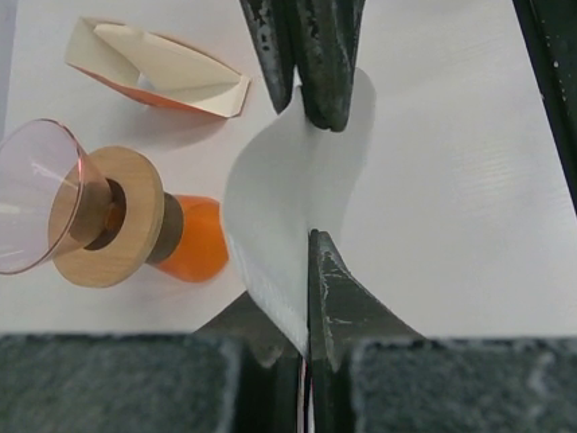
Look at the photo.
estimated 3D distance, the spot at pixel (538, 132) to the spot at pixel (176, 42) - 0.365 m
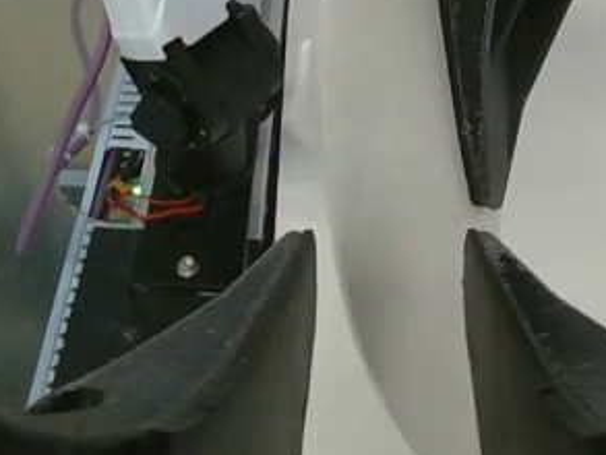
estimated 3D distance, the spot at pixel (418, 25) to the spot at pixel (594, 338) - 0.092 m
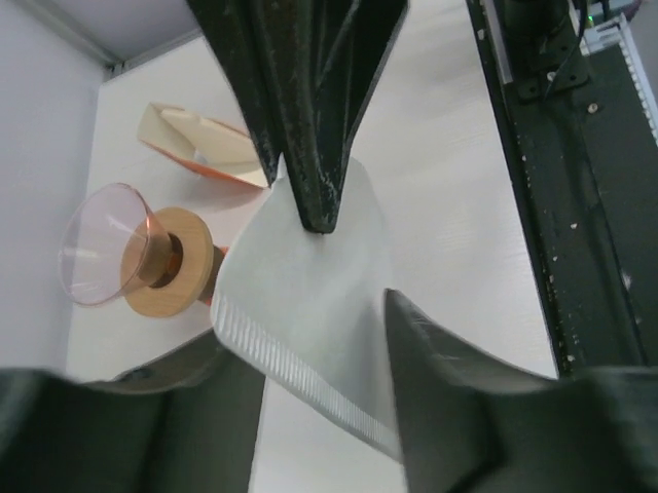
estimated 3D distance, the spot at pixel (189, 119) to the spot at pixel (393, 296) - 0.470 m
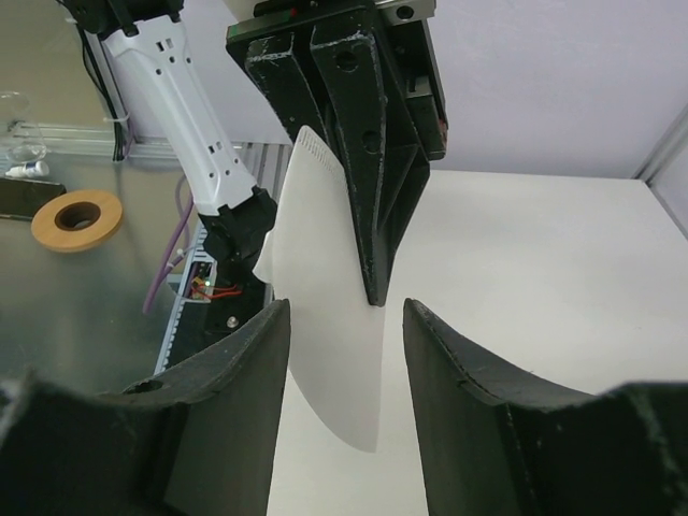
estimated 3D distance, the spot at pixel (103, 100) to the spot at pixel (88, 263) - 0.307 m
